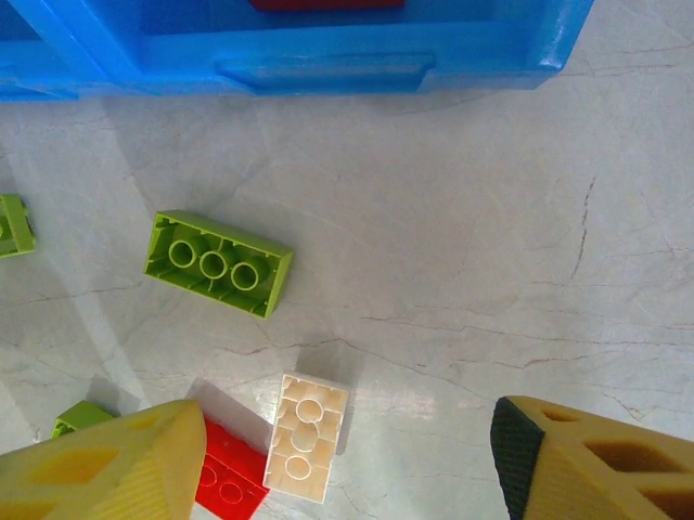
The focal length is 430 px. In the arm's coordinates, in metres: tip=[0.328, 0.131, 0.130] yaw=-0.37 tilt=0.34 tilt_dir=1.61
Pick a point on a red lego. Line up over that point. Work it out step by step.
Red lego: pixel (232, 492)
Where the gripper would land: (380, 297)
Error right in the picture ~ -0.076 m
Error up in the picture ~ -0.102 m
Picture right, in the arm's axes = (cos(yaw), sin(yaw)) = (cos(-0.37), sin(-0.37)) = (0.932, -0.362)
Picture up, in the arm's axes = (-sin(yaw), cos(yaw)) = (0.362, 0.932)
Move = error right * picture right + error up * picture up = -0.076 * (0.932, -0.362) + (-0.102) * (0.362, 0.932) = (-0.108, -0.068) m
Goal = tip + move = (0.328, 0.131) + (-0.108, -0.068) = (0.220, 0.063) m
Distance to move = sqrt((-0.108)**2 + (-0.068)**2) = 0.128 m
Lined up to begin with (within 0.02 m)? 0.128 >= 0.02, so no
